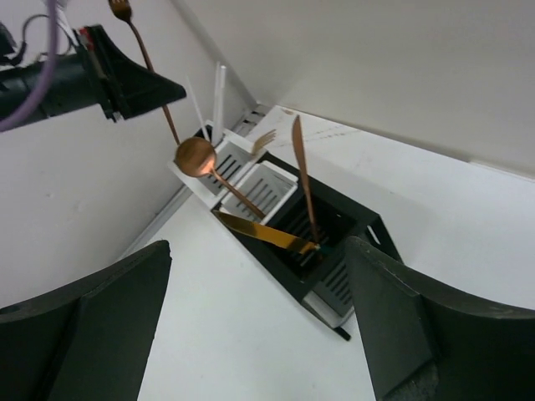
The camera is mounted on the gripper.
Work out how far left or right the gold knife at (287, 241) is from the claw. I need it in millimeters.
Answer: 25 right
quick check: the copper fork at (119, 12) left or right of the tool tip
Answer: left
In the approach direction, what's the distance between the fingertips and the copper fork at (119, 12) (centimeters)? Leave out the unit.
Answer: 26.7
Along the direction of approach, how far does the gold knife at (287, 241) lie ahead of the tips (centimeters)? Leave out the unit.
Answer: 11.2
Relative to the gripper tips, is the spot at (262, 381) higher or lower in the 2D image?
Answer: lower
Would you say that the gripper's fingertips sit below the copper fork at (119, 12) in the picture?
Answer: yes
